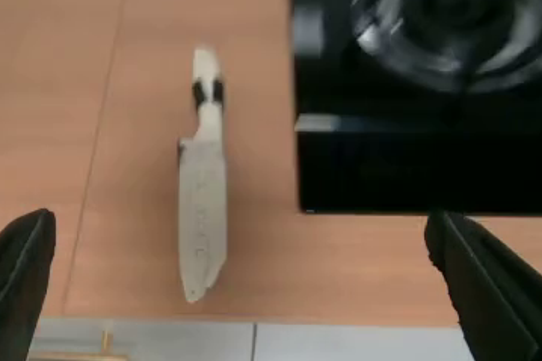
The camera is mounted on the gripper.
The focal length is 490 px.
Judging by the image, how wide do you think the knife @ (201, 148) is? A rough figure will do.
Roughly 4 cm.
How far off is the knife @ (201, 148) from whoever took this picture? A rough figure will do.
Roughly 43 cm.
